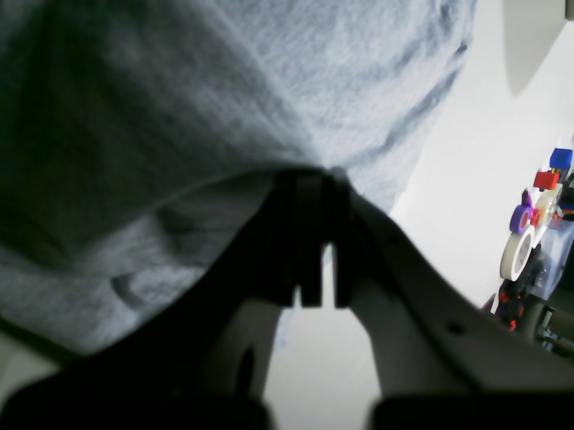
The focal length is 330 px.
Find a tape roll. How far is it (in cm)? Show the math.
Position in the image: (518, 248)
Edge pixels: (508, 279), (524, 230)
Size in pixels = sqrt((524 - 508)^2 + (279 - 230)^2) = 52 px
Actual size: about 10.0 cm
Depth = focal length * actual size / size in pixels = 330 * 10.0 / 52 = 63.5 cm
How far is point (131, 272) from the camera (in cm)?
14.0
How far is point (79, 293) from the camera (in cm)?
13.0
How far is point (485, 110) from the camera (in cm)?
39.5
